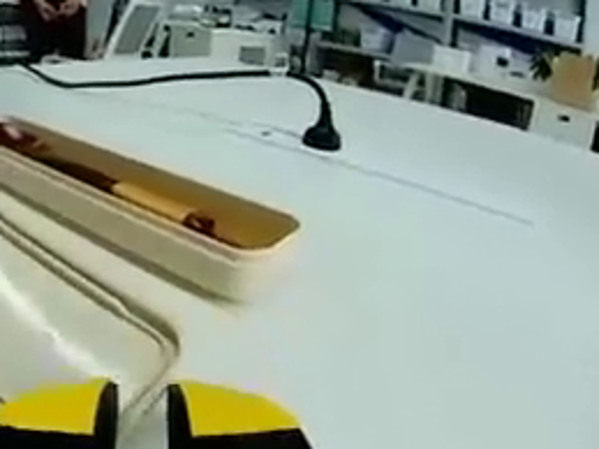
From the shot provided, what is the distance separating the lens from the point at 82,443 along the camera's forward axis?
0.079 meters

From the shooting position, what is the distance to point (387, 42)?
4668mm

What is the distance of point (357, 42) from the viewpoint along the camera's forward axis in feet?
15.650

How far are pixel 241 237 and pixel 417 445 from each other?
11.9 cm

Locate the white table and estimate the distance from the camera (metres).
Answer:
[498, 325], 0.216 metres

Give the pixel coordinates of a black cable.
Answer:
(174,79)

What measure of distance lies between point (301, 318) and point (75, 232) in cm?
11.5

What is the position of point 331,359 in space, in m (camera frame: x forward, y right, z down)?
(0.174, 0.014, 0.049)

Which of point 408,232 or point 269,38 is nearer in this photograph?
point 408,232

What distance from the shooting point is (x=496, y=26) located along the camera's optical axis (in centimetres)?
415.8

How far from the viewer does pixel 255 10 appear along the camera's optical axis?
16.178 ft

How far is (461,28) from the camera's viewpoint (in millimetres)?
4332

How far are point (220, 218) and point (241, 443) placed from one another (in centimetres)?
14.3

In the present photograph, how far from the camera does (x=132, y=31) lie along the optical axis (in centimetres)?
205.1

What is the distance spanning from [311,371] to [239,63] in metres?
0.999

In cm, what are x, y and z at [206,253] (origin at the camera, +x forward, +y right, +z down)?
(18.7, -3.6, 1.1)

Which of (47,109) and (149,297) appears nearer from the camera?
(149,297)

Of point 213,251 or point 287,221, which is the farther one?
point 287,221

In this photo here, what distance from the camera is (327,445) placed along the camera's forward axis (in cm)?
13.5
